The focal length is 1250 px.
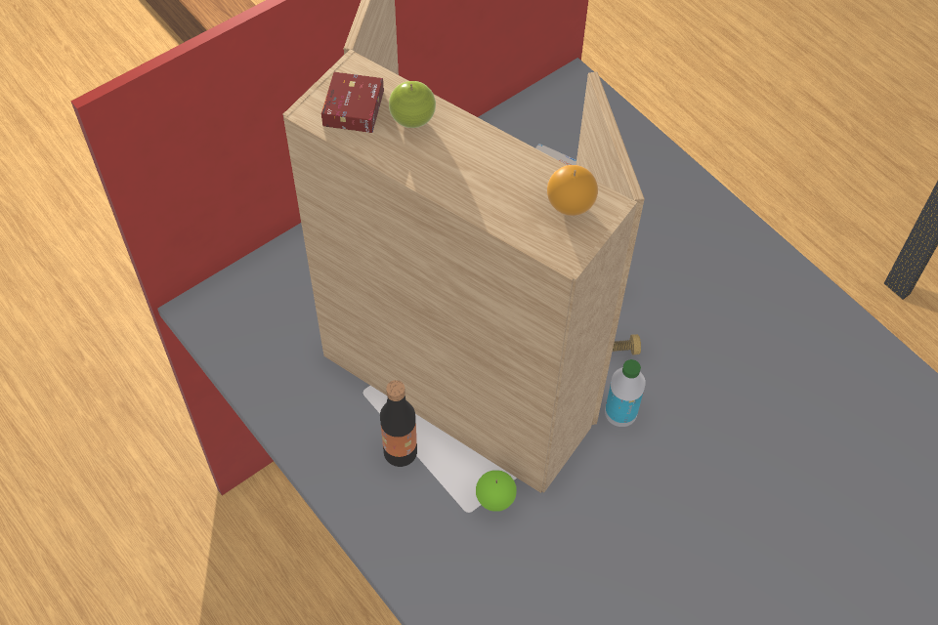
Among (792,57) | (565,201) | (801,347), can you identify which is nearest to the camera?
(565,201)

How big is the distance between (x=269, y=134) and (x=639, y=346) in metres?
0.776

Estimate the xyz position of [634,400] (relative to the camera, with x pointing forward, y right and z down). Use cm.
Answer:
(217.0, 28.8, 15.4)

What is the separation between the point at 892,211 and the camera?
358.6 centimetres

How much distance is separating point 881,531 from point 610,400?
515mm

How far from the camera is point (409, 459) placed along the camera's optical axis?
7.181 ft

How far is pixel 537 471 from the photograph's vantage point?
2.117m

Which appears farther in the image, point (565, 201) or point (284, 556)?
point (284, 556)

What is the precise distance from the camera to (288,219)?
2.451 metres

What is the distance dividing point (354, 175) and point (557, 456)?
0.643 metres

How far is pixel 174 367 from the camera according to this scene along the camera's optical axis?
2552 millimetres

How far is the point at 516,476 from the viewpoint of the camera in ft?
7.176

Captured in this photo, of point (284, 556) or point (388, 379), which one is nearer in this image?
point (388, 379)

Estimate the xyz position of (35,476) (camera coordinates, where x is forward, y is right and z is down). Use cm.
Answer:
(310.7, -108.0, 40.8)

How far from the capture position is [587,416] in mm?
2163

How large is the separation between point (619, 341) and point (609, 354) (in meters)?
0.280

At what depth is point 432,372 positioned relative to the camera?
6.839ft

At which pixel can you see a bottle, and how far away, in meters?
(625, 395), 2.152 meters
